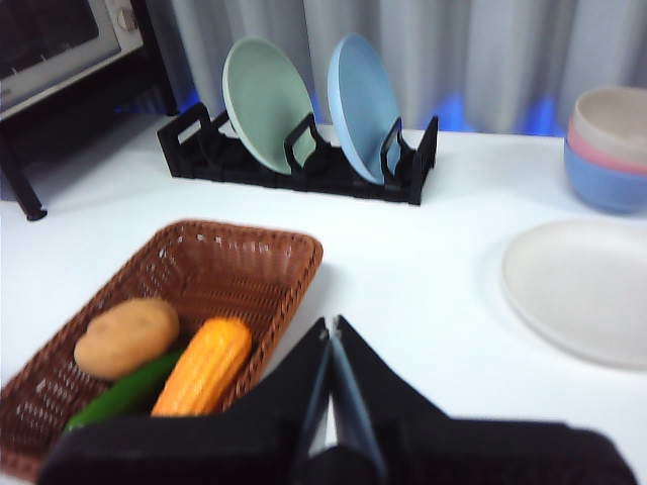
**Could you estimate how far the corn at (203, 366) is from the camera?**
About 35.7 centimetres

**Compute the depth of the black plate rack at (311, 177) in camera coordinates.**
About 67.3 centimetres

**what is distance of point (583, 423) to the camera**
About 36.7 centimetres

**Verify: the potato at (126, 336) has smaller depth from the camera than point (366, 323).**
Yes

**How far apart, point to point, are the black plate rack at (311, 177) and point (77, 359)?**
About 39.6 centimetres

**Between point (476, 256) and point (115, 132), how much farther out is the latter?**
About 37.5 centimetres

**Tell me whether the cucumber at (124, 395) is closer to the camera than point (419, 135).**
Yes

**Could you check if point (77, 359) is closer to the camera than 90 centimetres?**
Yes

